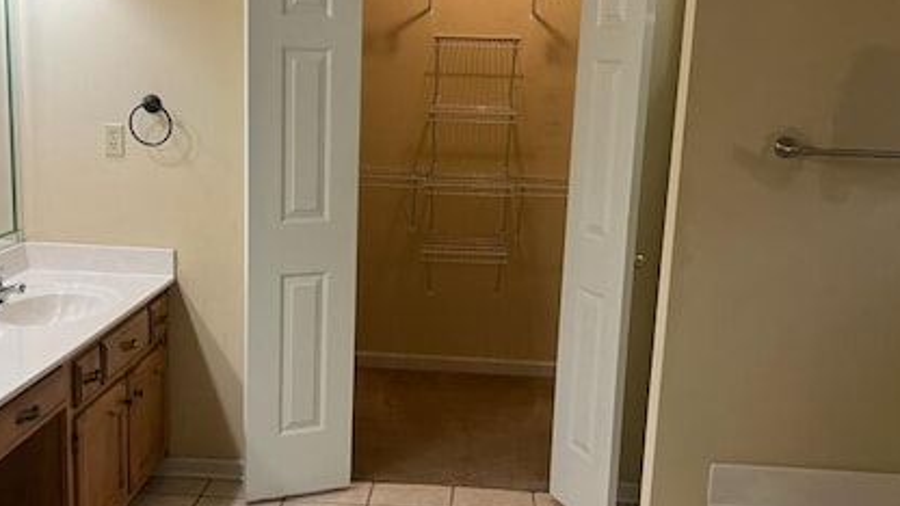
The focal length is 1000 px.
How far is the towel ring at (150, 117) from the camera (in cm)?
356.6
